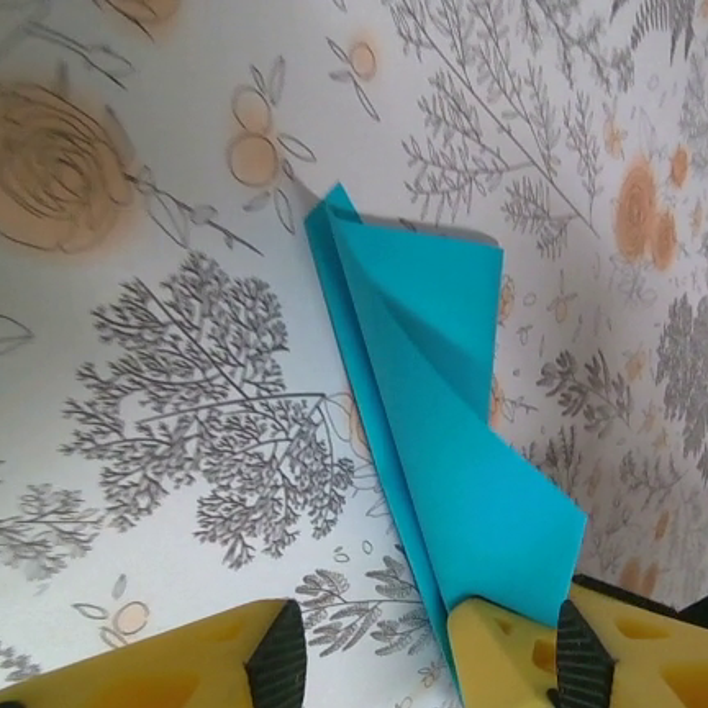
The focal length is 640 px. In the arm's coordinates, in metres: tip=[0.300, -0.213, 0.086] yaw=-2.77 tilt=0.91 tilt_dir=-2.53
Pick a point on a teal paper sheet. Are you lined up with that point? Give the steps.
Teal paper sheet: pixel (487, 528)
Going straight down, the gripper lands at: (168, 503)
Offset right in the picture ≈ 0.072 m
Offset up in the picture ≈ -0.024 m
Picture right, in the arm's axes = (cos(yaw), sin(yaw)) = (cos(-2.77), sin(-2.77)) = (-0.932, -0.363)
Picture up, in the arm's axes = (-sin(yaw), cos(yaw)) = (0.363, -0.932)
Move = offset right × picture right + offset up × picture up = 0.072 × (-0.932, -0.363) + (-0.024) × (0.363, -0.932) = (-0.076, -0.004) m
Target = tip + move = (0.300, -0.213) + (-0.076, -0.004) = (0.224, -0.217) m
Distance to move = √((-0.076)² + (-0.004)²) = 0.076 m
Lined up (within 0.02 m)? 0.076 ≥ 0.02, so no
